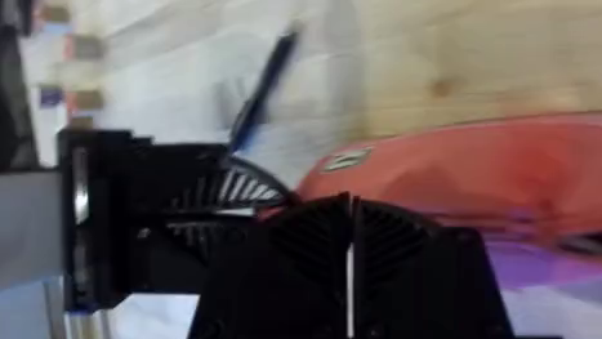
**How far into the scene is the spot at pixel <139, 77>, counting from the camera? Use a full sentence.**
The estimated depth of the spot at pixel <139, 77> from the camera is 56 cm.

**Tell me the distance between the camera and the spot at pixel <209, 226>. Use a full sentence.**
The camera sees the spot at pixel <209, 226> at a depth of 28 cm.

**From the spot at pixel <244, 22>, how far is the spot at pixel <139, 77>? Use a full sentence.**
From the spot at pixel <244, 22> to the spot at pixel <139, 77> it is 19 cm.

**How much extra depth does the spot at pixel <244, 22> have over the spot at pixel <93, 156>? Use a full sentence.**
The camera's distance to the spot at pixel <244, 22> is greater than its distance to the spot at pixel <93, 156> by 16 cm.

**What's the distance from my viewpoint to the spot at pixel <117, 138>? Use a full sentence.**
The picture puts the spot at pixel <117, 138> at a depth of 28 cm.

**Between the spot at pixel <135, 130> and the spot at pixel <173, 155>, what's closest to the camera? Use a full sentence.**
Between the spot at pixel <135, 130> and the spot at pixel <173, 155>, the one that comes first in depth is the spot at pixel <173, 155>.

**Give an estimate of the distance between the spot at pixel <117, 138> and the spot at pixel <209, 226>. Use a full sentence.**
The spot at pixel <209, 226> lies at a distance from the spot at pixel <117, 138> of about 7 cm.

